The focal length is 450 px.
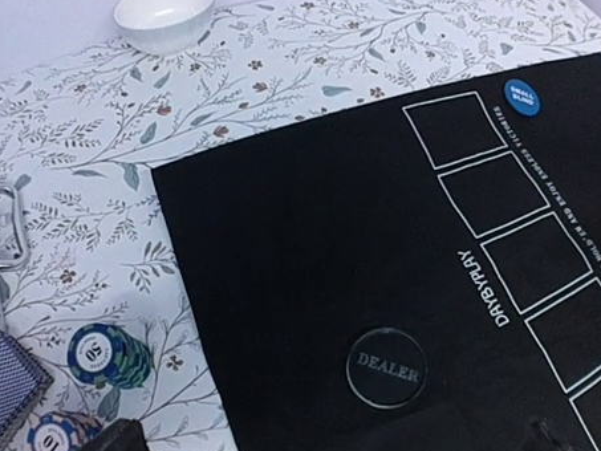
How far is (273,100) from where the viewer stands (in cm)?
46.2

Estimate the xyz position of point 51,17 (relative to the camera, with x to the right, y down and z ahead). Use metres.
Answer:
(-0.316, -0.256, 0.468)

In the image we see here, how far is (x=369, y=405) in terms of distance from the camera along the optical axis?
30.2cm

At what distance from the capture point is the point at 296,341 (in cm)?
32.7

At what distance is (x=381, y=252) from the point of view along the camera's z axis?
14.40 inches

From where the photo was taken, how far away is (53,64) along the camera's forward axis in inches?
20.05

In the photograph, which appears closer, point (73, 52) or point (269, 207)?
point (269, 207)

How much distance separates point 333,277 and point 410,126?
173 mm

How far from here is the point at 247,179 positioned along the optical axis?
1.273ft

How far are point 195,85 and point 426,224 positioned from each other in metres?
0.289

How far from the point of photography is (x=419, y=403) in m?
0.302

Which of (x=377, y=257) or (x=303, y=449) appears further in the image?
(x=377, y=257)

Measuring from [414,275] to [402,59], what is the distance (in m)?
0.281

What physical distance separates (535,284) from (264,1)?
488 millimetres

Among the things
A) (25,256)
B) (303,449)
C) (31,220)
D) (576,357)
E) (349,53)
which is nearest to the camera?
(303,449)

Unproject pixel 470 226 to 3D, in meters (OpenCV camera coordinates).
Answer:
(0.149, 0.001, 0.379)

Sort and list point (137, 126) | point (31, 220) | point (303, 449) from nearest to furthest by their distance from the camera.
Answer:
point (303, 449), point (31, 220), point (137, 126)

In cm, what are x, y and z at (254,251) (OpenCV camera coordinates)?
(-3.7, 2.1, 36.2)

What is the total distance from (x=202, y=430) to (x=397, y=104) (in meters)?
0.344

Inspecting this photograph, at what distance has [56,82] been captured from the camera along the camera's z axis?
0.489 m

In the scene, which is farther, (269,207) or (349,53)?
(349,53)

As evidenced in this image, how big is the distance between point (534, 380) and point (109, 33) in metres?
0.611

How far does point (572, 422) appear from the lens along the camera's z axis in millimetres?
286
